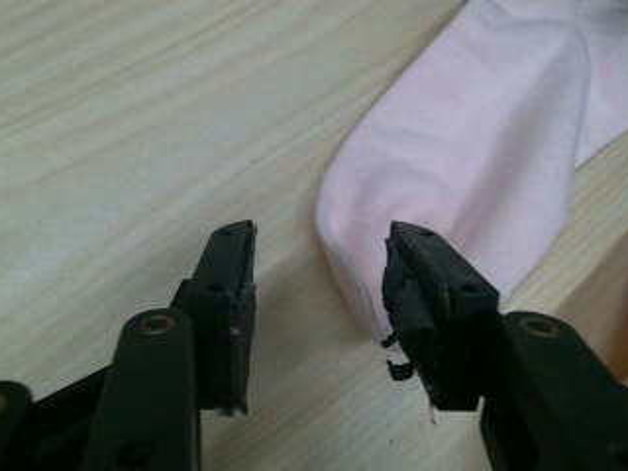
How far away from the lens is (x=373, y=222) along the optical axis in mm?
118

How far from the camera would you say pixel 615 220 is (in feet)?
0.507

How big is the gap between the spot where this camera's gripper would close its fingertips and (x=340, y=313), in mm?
19

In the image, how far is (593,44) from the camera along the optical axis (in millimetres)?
173

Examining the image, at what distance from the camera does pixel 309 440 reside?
11.5cm

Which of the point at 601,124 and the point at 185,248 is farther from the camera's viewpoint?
the point at 601,124

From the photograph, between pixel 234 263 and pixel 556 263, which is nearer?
pixel 234 263

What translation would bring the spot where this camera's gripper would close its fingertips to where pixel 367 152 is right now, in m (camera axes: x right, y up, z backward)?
(0.014, 0.032, -0.014)

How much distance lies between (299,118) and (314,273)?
0.052 metres

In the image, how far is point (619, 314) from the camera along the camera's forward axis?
0.475ft

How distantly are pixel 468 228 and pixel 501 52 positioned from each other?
0.240ft

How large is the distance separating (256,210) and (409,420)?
0.075 meters

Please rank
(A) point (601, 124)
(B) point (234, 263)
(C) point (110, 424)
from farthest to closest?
1. (A) point (601, 124)
2. (B) point (234, 263)
3. (C) point (110, 424)

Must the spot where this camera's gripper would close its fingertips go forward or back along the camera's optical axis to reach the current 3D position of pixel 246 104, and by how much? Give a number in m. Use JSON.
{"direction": "forward", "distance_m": 0.024}

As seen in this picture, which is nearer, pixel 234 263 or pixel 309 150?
pixel 234 263

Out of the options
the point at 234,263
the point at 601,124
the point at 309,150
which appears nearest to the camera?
the point at 234,263

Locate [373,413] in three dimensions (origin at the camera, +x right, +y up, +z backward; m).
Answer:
(0.017, -0.050, -0.121)

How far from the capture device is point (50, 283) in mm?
112

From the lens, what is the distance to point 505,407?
6.9 centimetres

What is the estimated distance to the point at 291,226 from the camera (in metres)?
0.130

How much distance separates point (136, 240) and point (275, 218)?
0.135 feet

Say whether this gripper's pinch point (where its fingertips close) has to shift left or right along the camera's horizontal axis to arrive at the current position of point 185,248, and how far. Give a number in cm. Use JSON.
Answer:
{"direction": "left", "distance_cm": 3.9}

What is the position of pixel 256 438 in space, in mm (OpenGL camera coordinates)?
(-16, -54, -113)

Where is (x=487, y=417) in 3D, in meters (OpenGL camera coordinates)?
(0.029, -0.030, -0.073)

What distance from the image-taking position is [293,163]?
13.6 centimetres

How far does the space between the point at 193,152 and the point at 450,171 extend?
0.261ft

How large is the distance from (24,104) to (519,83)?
0.163m
